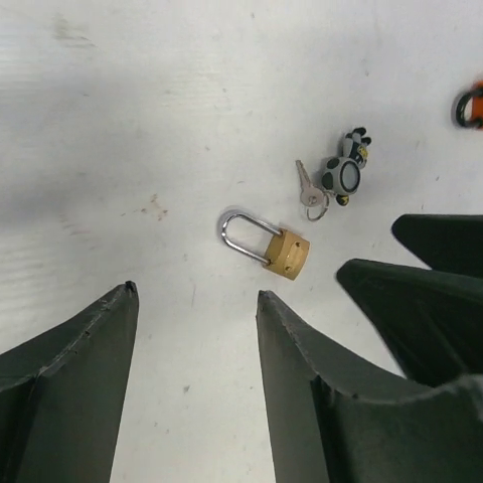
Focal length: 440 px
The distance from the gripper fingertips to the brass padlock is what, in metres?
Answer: 0.161 metres
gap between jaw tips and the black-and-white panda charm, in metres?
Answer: 0.185 metres
